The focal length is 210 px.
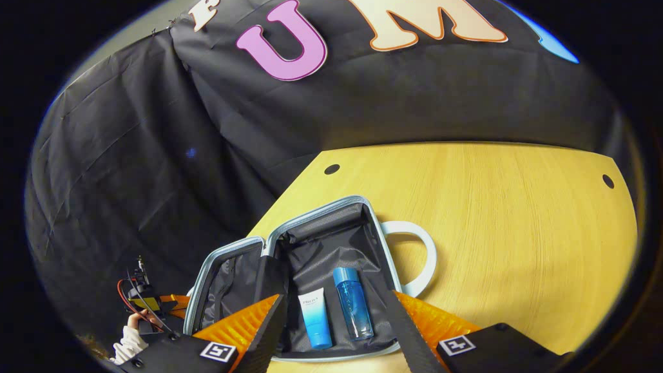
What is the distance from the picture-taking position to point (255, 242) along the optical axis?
1.398 ft

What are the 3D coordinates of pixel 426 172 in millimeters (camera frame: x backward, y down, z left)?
(-494, -47, -242)

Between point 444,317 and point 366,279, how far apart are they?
23.1 cm

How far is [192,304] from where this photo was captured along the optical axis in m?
0.30

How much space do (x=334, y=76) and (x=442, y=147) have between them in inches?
15.50

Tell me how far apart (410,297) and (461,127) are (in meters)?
0.54

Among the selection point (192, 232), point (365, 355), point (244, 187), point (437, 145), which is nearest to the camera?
point (365, 355)

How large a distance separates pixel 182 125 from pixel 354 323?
1116mm

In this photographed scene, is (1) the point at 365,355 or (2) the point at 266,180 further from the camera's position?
(2) the point at 266,180

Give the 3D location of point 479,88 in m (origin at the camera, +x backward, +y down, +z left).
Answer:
(-0.360, -0.293, -0.358)

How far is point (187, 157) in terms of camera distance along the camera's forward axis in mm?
825

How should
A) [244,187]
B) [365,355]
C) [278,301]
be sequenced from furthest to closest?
[244,187], [365,355], [278,301]

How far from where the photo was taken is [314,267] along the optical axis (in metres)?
0.37

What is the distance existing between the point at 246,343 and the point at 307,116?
0.72 metres

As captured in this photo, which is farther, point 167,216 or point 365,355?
point 167,216

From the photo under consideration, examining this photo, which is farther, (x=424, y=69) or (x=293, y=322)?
(x=424, y=69)

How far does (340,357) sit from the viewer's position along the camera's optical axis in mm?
166

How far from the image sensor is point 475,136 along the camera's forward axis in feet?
1.54

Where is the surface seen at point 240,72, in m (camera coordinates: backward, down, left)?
(-0.637, -0.520, 0.351)

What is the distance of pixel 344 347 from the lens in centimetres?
21.2

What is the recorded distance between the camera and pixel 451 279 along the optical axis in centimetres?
25.9

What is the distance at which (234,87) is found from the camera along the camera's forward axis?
2.340 ft

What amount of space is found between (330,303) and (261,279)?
0.415 feet
